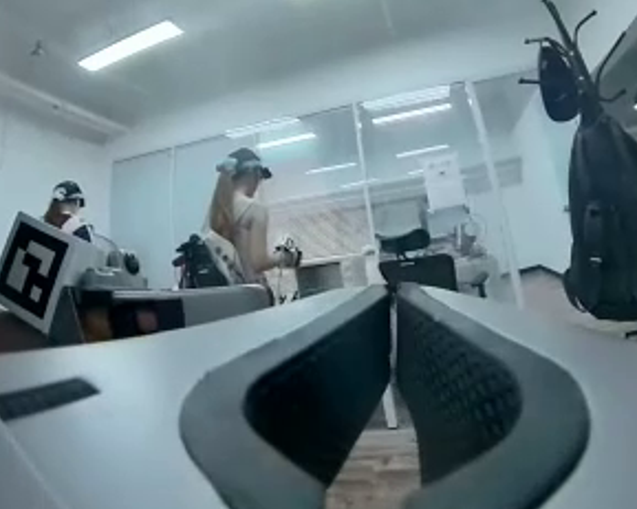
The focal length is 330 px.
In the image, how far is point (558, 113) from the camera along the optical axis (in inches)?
33.47

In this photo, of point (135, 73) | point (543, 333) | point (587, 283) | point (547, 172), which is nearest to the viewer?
point (543, 333)

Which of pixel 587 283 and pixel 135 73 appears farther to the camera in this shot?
pixel 135 73

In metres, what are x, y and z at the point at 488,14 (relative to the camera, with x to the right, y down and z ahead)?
(1.700, -2.379, 2.482)

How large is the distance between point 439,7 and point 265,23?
183.6cm

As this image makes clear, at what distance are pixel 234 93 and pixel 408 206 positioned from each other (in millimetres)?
2252

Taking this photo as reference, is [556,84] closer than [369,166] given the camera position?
Yes

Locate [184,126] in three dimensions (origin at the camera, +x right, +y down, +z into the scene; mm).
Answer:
(-1588, -1348, 3623)

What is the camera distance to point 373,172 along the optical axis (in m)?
2.896

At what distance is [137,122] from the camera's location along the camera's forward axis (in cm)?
391.5

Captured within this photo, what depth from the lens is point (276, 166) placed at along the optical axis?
3.305 m

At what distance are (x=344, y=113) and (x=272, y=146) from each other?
2.717 feet

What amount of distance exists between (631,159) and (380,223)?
2353 millimetres

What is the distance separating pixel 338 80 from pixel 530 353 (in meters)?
3.344

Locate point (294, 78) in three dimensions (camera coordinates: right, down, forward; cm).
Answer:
(-31.2, -176.1, 312.9)

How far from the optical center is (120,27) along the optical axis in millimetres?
3054

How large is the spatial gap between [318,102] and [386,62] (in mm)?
788

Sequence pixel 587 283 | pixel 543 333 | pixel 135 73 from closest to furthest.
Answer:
1. pixel 543 333
2. pixel 587 283
3. pixel 135 73

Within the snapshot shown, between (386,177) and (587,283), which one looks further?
(386,177)

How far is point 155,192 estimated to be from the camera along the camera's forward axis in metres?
3.718

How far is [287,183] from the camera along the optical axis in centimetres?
326.1

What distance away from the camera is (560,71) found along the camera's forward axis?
31.32 inches

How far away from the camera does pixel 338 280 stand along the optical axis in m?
2.173
